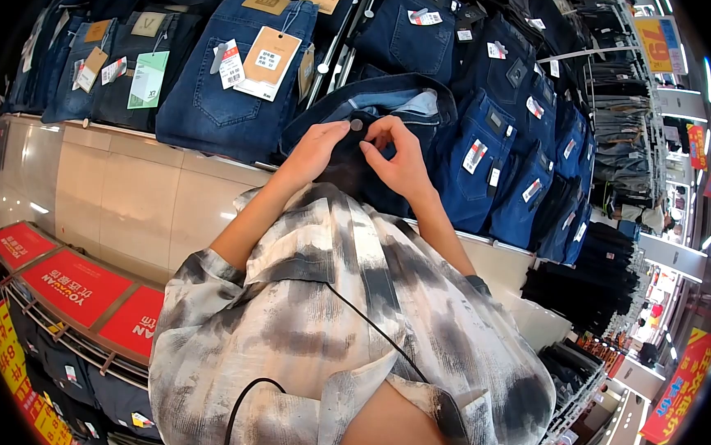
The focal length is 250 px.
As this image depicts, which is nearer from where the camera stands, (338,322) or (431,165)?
(338,322)

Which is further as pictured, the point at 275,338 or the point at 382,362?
the point at 275,338

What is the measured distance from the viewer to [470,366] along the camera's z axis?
0.587ft

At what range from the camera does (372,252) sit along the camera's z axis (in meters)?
0.288

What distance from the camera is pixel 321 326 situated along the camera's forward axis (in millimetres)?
194

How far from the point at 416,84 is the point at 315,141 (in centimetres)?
36.8

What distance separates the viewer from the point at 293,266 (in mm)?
248

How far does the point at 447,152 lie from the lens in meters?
0.604

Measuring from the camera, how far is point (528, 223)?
80.6 centimetres

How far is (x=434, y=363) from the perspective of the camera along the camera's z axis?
180mm

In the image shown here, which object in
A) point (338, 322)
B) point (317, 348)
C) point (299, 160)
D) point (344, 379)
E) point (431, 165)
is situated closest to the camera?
point (344, 379)

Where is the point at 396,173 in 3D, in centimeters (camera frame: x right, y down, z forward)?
(5.7, -6.7, 33.8)

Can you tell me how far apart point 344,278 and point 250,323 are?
3.95 inches

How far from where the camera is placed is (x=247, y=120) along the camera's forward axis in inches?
15.67

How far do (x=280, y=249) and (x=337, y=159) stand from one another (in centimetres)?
15.7

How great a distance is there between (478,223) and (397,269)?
1.751ft

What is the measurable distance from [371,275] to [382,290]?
0.025 metres

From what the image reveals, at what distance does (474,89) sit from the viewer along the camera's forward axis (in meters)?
0.563

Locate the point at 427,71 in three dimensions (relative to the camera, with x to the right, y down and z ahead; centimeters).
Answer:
(18.4, -38.2, 53.6)

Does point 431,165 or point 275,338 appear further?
point 431,165

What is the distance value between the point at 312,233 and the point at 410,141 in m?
0.179

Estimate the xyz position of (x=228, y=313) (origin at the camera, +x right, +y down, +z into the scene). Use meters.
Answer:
(-0.130, 0.095, 0.223)

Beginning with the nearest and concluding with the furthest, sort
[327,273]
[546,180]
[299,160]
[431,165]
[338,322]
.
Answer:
[338,322] < [327,273] < [299,160] < [431,165] < [546,180]
